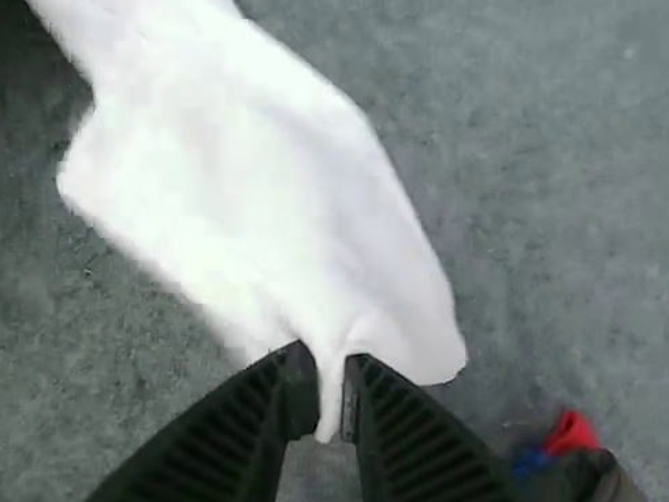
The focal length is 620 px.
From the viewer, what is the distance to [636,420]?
1.085 feet

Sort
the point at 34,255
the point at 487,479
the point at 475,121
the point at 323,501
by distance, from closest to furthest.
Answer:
the point at 487,479 < the point at 34,255 < the point at 323,501 < the point at 475,121

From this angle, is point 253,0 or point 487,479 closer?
point 487,479

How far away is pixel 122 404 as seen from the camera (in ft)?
0.801

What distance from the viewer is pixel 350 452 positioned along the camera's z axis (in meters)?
0.274

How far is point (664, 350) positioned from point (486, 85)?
0.181 m

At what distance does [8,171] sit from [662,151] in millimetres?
329

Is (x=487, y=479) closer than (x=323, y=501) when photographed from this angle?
Yes

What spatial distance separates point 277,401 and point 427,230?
7.60 inches

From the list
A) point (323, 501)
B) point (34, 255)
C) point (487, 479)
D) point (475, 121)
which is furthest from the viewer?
point (475, 121)

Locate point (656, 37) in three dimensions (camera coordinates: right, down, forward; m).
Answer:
(0.185, -0.123, 0.349)

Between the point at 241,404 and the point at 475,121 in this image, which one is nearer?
the point at 241,404

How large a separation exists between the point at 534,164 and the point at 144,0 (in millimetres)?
199

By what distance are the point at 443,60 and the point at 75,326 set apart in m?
0.203

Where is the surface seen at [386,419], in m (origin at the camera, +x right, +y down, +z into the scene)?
(0.009, 0.030, 0.108)

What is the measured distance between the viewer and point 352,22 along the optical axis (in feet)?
0.934

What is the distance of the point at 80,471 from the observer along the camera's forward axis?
0.781ft

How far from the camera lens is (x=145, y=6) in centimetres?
22.0

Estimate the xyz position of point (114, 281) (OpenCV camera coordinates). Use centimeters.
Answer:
(-8.5, 1.2, 24.5)

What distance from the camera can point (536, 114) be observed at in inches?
12.52

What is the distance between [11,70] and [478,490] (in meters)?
0.228

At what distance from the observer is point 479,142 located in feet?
1.002

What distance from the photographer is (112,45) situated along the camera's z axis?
220 mm
